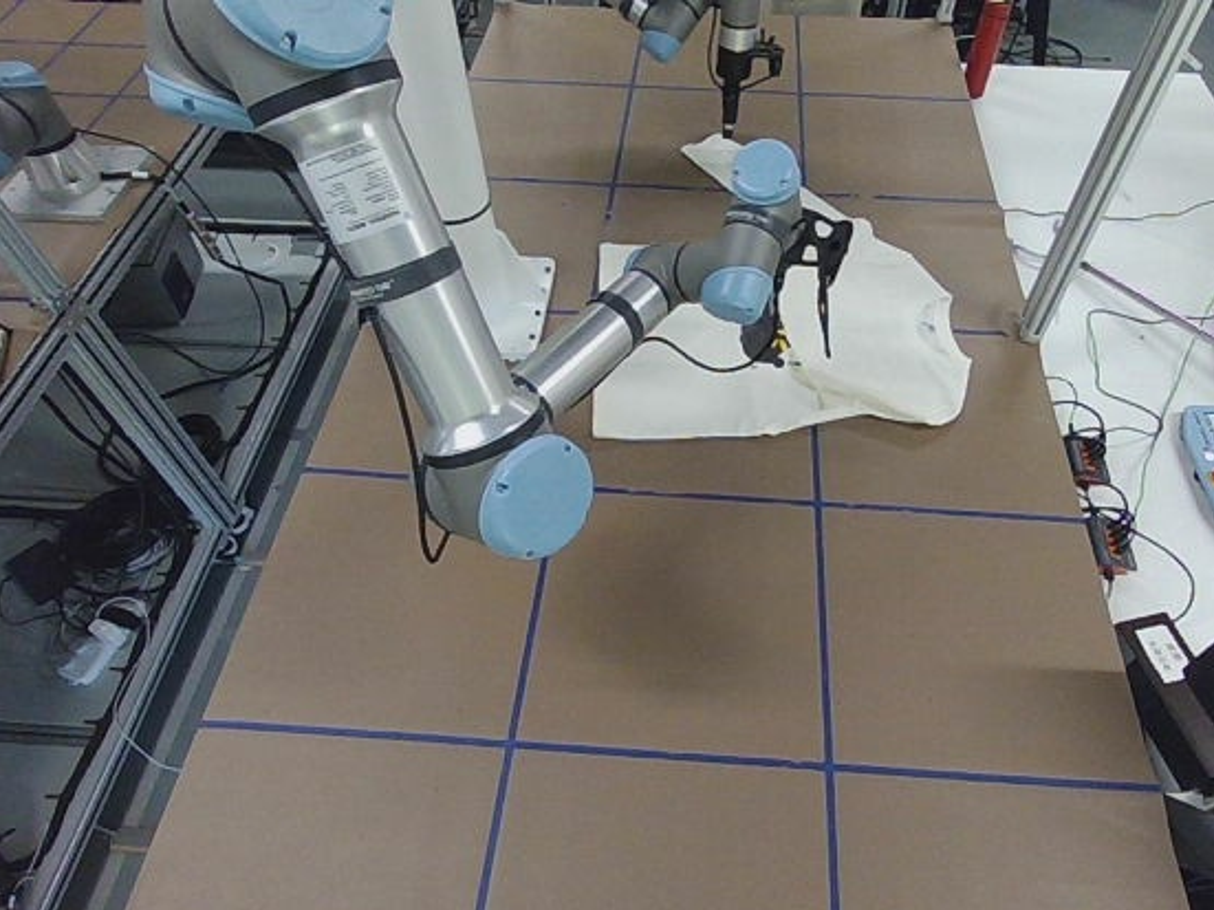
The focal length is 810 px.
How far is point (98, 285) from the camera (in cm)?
161.4
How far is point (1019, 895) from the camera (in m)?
0.922
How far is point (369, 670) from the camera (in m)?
1.080
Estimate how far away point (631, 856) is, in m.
0.949
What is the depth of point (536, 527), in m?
0.734
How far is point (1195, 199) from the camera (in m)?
1.855
